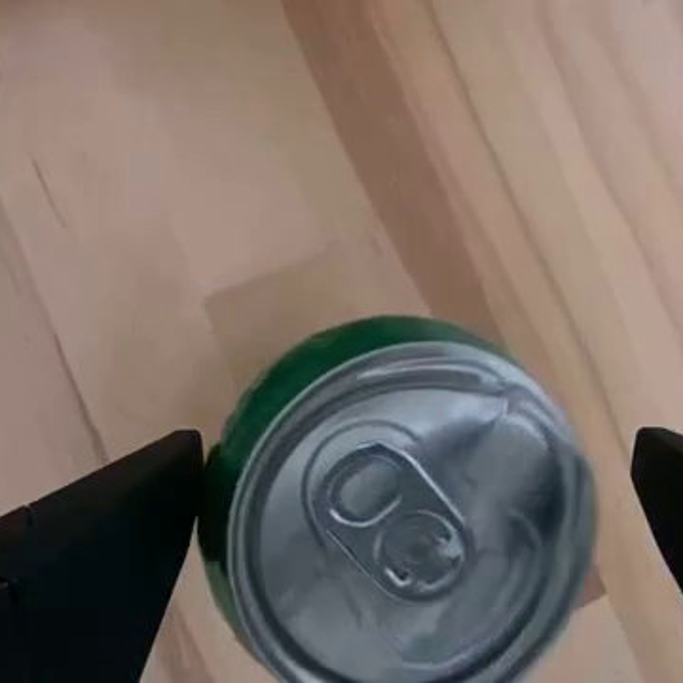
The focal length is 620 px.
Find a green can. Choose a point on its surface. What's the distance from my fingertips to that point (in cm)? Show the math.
Where the fingertips would meet: pixel (427, 451), depth: about 10.9 cm
Green can: pixel (399, 515), depth: about 9.0 cm
Forward = object depth - fingertip depth = 9.0 - 10.9 = -1.9 cm
Right of the fingertips: about -0.6 cm
Down from the fingertips: about 0.6 cm
Total distance = sqrt(forward^2 + right^2 + down^2) = sqrt((-1.9)^2 + (-0.6)^2 + 0.6^2) = 2.1 cm
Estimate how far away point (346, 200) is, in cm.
21.4
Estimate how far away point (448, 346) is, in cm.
9.2
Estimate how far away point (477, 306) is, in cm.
21.9
